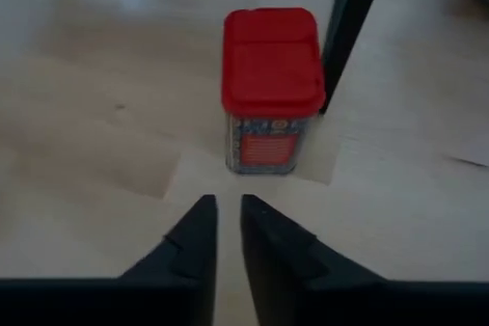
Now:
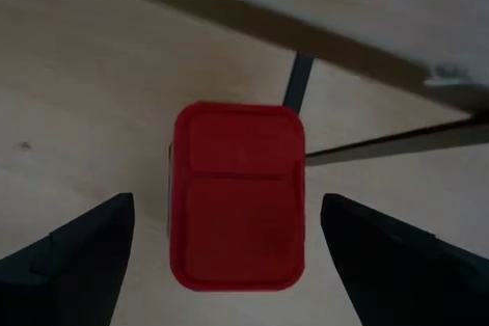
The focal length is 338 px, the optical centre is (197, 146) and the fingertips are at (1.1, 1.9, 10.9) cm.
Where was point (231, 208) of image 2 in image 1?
[264, 59]
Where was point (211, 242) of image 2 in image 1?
[250, 78]
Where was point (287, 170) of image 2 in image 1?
[304, 37]
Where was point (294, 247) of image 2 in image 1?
[314, 79]
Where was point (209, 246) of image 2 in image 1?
[249, 81]
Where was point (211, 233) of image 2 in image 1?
[250, 73]
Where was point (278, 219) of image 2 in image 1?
[300, 64]
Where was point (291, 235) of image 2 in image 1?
[311, 72]
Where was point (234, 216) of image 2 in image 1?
[266, 63]
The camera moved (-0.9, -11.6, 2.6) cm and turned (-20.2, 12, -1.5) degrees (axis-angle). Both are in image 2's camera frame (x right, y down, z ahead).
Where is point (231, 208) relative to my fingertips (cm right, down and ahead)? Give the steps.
Same point in image 1: (264, 59)
Lens distortion: small
Without the rotation = (264, 59) rotated by (20.2, -12, 1.5) degrees = (201, -83)
Parallax in y = -83 - 208 = -291 px
Pixels from centre = -83 - 146 = -229 px
Depth = (focal length * move down - pixels from centre * move ahead) / parallax = (338 * (-11.6) - (-229) * 2.6) / (-291) = (-3920.8 - (-595.4)) / (-291) = -3325.4 / (-291) = 11.4 cm
Right of the camera = (x - centre x) * depth / focal length = (231 - 197) * 11.4 / 338 = 1.1 cm
Down from the camera = (y - centre y) * depth / focal length = (208 - 146) * 11.4 / 338 = 2.1 cm
Offset = (right, down, depth) - fingertips = (1.1, 2.1, 11.4) - (1.1, 1.9, 10.9) = (0.0, 0.2, 0.5) cm
Is that point where the fingertips would close? yes
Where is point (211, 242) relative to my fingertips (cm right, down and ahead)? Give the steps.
Same point in image 1: (250, 78)
Lens distortion: small
Without the rotation = (250, 78) rotated by (20.2, -12, 1.5) degrees = (184, -60)
Parallax in y = -60 - 242 = -302 px
Pixels from centre = -60 - 146 = -206 px
Depth = (focal length * move down - pixels from centre * move ahead) / parallax = (338 * (-11.6) - (-206) * 2.6) / (-302) = (-3920.8 - (-535.6)) / (-302) = -3385.2 / (-302) = 11.2 cm
Right of the camera = (x - centre x) * depth / focal length = (211 - 197) * 11.2 / 338 = 0.5 cm
Down from the camera = (y - centre y) * depth / focal length = (242 - 146) * 11.2 / 338 = 3.2 cm
Offset = (right, down, depth) - fingertips = (0.5, 3.2, 11.2) - (1.1, 1.9, 10.9) = (-0.6, 1.3, 0.3) cm
Is that point where the fingertips would close? maybe
